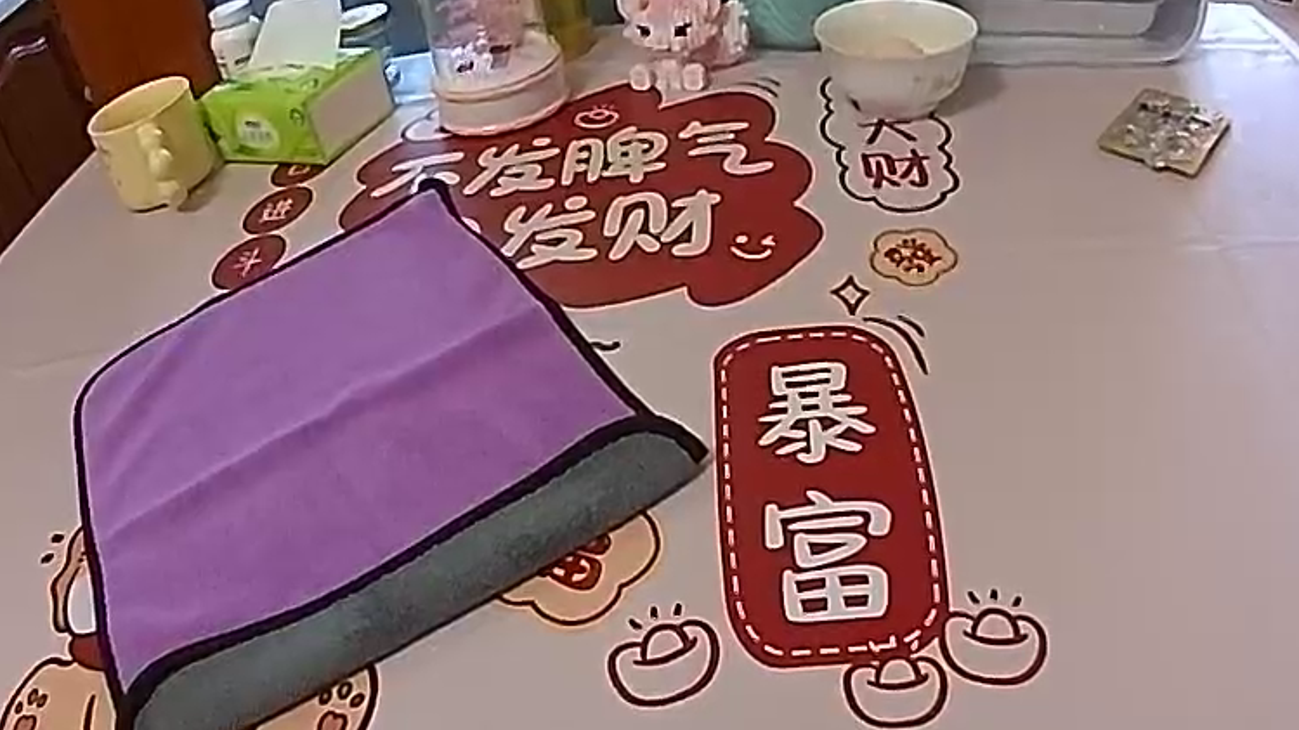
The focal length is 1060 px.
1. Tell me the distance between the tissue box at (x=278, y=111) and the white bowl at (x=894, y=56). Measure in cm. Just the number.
47
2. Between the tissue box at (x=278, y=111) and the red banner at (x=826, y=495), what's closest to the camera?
red banner
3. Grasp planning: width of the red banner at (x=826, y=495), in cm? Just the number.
10
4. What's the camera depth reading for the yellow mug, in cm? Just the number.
70
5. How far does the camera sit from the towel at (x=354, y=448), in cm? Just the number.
52
